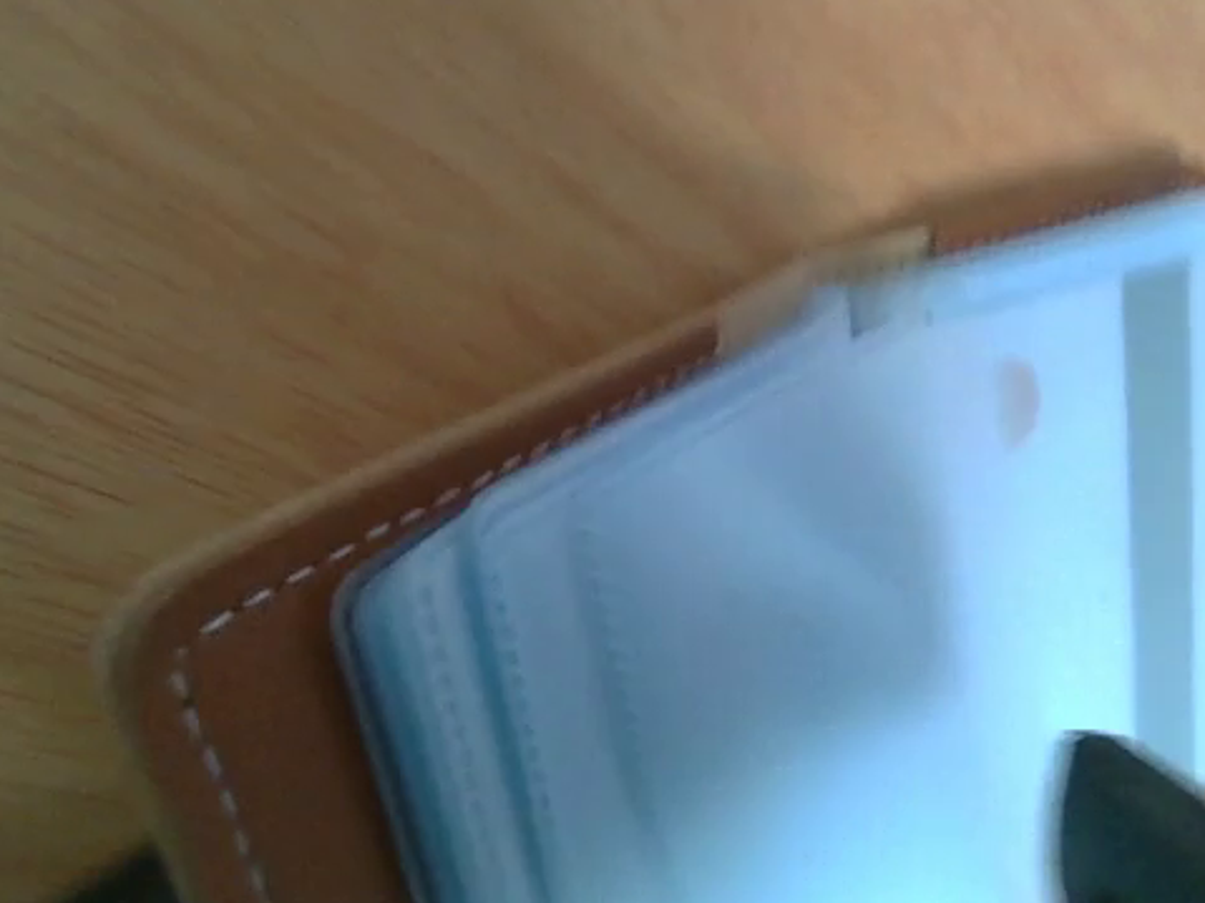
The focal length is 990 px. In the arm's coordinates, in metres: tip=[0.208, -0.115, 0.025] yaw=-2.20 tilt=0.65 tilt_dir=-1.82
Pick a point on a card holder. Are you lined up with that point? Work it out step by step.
Card holder: at (222, 660)
Where the gripper would land if lowered vertically: (609, 697)
Offset right in the picture ≈ -0.040 m
Offset up in the picture ≈ 0.019 m
Picture right, in the arm's axes = (cos(yaw), sin(yaw)) = (cos(-2.20), sin(-2.20)) = (-0.589, -0.808)
Picture up, in the arm's axes = (-sin(yaw), cos(yaw)) = (0.808, -0.589)
Move = offset right × picture right + offset up × picture up = -0.040 × (-0.589, -0.808) + 0.019 × (0.808, -0.589) = (0.039, 0.021) m
Goal = tip + move = (0.208, -0.115) + (0.039, 0.021) = (0.247, -0.094) m
Length of the move = √(0.039² + 0.021²) = 0.044 m
Lined up (within 0.02 m)? 0.044 ≥ 0.02, so no
